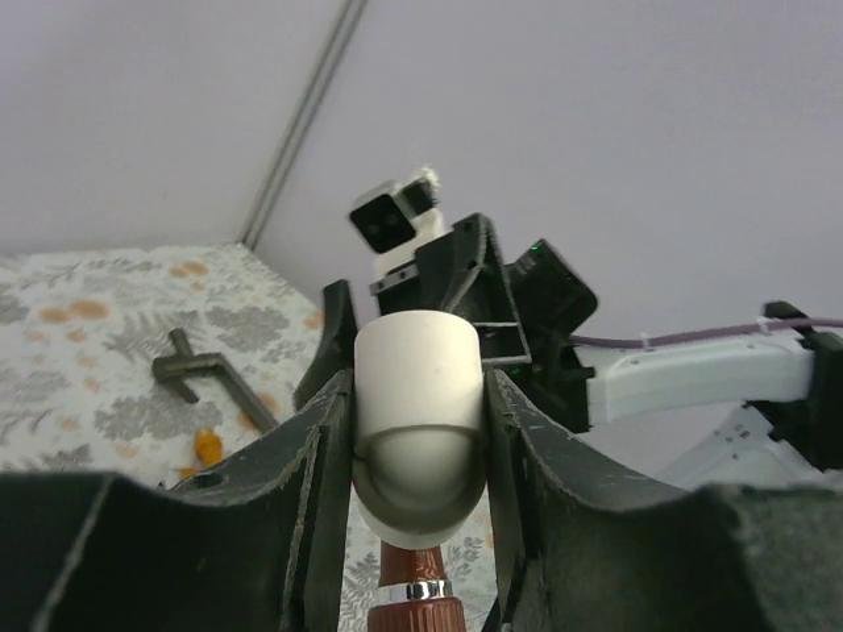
Trimming the picture strip by strip from its top, does the white elbow fitting survive longer than the ribbed knob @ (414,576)?
no

If a background remover erased everything farther away than the nearer of the ribbed knob and the white elbow fitting, would the ribbed knob be erased?
yes

If a gradient fades the image to black at its top edge, which of the ribbed knob or the white elbow fitting would be dimmed more?
the white elbow fitting

Switching sharp focus from the ribbed knob to the white elbow fitting, should the focus distance move nearer or farther?
nearer

